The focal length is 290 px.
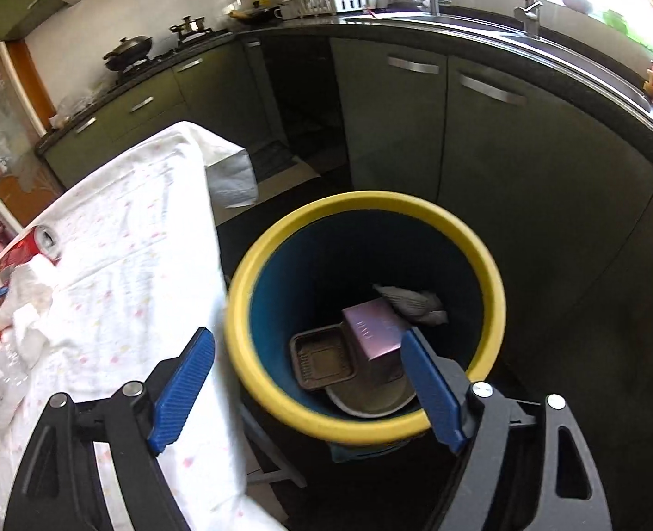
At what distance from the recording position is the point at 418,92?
1.601 feet

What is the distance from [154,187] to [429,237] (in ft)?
1.064

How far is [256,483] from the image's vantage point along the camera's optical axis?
0.614 metres

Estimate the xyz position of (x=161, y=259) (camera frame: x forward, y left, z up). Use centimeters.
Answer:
(21.6, 14.2, 0.4)

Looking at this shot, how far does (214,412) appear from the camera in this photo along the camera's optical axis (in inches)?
6.51

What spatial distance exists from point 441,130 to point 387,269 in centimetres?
36.9

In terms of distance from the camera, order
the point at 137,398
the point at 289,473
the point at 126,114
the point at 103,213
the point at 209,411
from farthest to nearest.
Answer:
the point at 126,114
the point at 289,473
the point at 103,213
the point at 209,411
the point at 137,398

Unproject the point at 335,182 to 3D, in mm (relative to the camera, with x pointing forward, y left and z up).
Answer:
(1171, -41, 351)

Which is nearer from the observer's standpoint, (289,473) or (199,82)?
(289,473)

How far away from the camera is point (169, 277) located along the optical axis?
8.04 inches

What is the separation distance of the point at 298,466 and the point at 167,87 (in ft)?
5.611

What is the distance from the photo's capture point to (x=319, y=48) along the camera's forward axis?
0.660 metres

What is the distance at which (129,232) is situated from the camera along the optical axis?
0.822 ft

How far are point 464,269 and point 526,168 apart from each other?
291 millimetres

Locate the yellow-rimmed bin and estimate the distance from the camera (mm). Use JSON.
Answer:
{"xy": [370, 317], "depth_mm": 317}

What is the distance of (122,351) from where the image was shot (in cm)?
16.7

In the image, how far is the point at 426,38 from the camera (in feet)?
1.218

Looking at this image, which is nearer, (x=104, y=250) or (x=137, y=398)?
(x=137, y=398)
